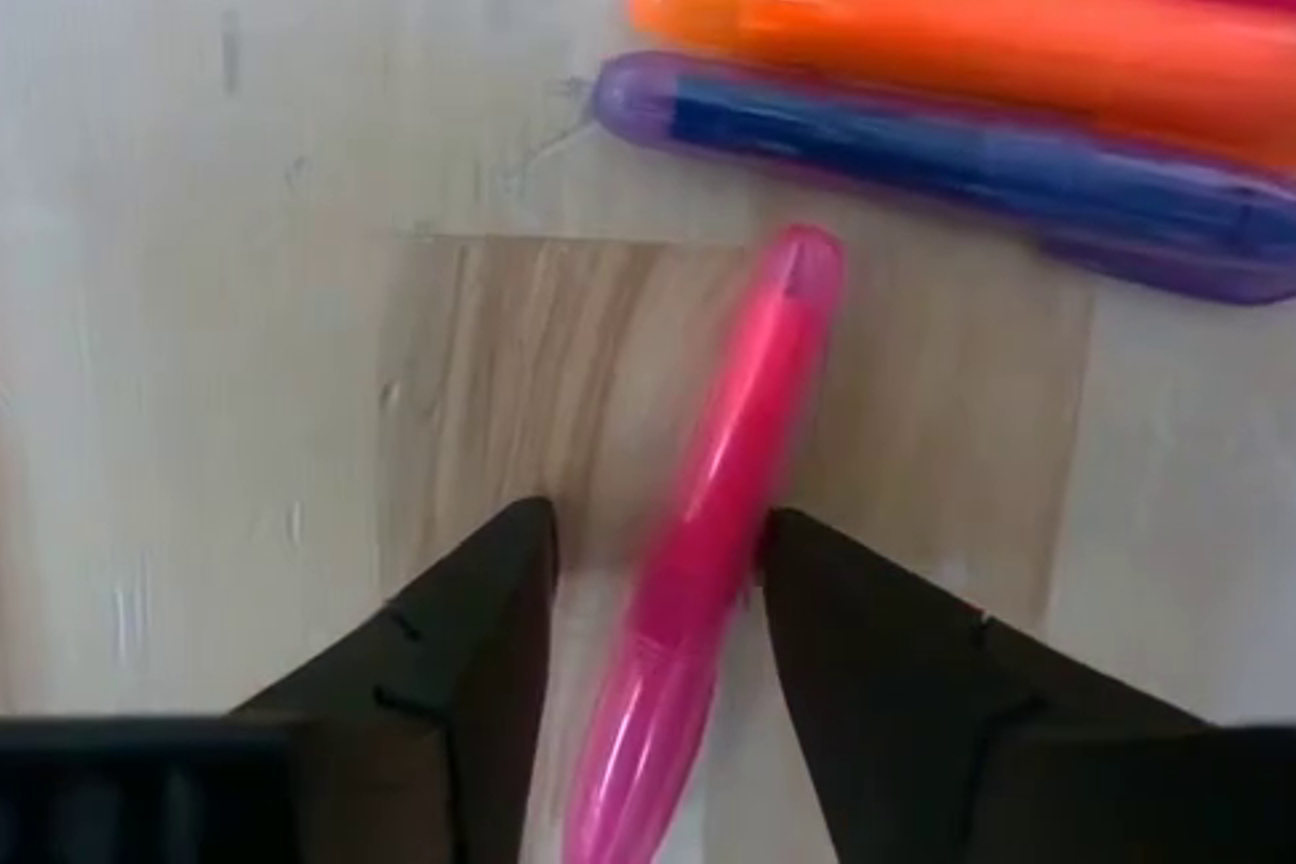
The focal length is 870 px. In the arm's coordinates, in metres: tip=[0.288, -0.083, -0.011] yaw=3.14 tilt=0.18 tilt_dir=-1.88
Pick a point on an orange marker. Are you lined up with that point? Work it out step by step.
Orange marker: at (998, 38)
Going straight down, the gripper lands at: (657, 543)
Gap right in the image: about 0.027 m
Gap up in the image: about 0.056 m
Image right, in the arm's axes = (cos(yaw), sin(yaw)) = (cos(3.14), sin(3.14)) = (-1.000, 0.002)
Image up, in the arm's axes = (-sin(yaw), cos(yaw)) = (-0.002, -1.000)
Move = gap right * image right + gap up * image up = 0.027 * (-1.000, 0.002) + 0.056 * (-0.002, -1.000) = (-0.027, -0.056) m
Goal = tip + move = (0.288, -0.083) + (-0.027, -0.056) = (0.261, -0.139) m
Distance to move = sqrt((-0.027)^2 + (-0.056)^2) = 0.062 m
Lined up (within 0.02 m)? 0.062 >= 0.02, so no
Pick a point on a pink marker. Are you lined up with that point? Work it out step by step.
Pink marker: at (726, 481)
Going straight down, the gripper lands at: (657, 543)
Gap right in the image: about 0.004 m
Gap up in the image: about 0.014 m
Image right, in the arm's axes = (cos(yaw), sin(yaw)) = (cos(3.14), sin(3.14)) = (-1.000, 0.002)
Image up, in the arm's axes = (-sin(yaw), cos(yaw)) = (-0.002, -1.000)
Move = gap right * image right + gap up * image up = 0.004 * (-1.000, 0.002) + 0.014 * (-0.002, -1.000) = (-0.004, -0.014) m
Goal = tip + move = (0.288, -0.083) + (-0.004, -0.014) = (0.284, -0.097) m
Distance to move = sqrt((-0.004)^2 + (-0.014)^2) = 0.015 m
Lined up (within 0.02 m)? 0.015 < 0.02, so yes
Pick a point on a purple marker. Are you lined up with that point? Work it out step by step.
Purple marker: at (998, 158)
Going straight down, the gripper lands at: (657, 543)
Gap right in the image: about 0.027 m
Gap up in the image: about 0.045 m
Image right, in the arm's axes = (cos(yaw), sin(yaw)) = (cos(3.14), sin(3.14)) = (-1.000, 0.002)
Image up, in the arm's axes = (-sin(yaw), cos(yaw)) = (-0.002, -1.000)
Move = gap right * image right + gap up * image up = 0.027 * (-1.000, 0.002) + 0.045 * (-0.002, -1.000) = (-0.027, -0.045) m
Goal = tip + move = (0.288, -0.083) + (-0.027, -0.045) = (0.261, -0.128) m
Distance to move = sqrt((-0.027)^2 + (-0.045)^2) = 0.052 m
Lined up (within 0.02 m)? 0.052 >= 0.02, so no
